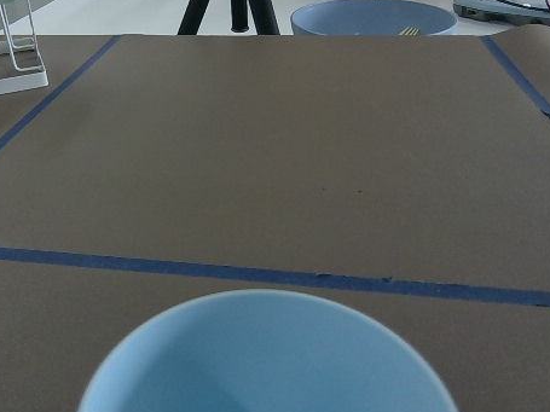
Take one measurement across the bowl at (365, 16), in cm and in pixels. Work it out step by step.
Actual size ≈ 19.8 cm
Edge pixels: (291, 16), (456, 16)
Size in the image = 456 - 291 = 165 px
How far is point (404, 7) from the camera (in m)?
0.757
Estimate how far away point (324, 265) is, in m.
0.282
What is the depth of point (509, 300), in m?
0.252
